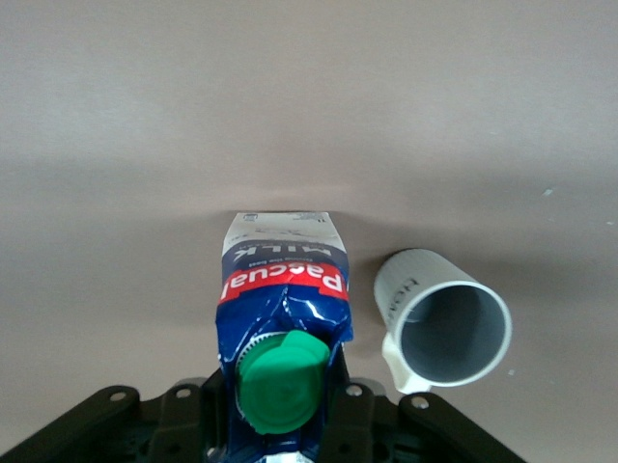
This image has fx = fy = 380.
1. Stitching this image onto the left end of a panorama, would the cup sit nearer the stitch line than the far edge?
yes
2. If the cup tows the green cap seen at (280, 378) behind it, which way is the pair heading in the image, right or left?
right
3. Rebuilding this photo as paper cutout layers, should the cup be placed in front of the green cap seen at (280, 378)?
no
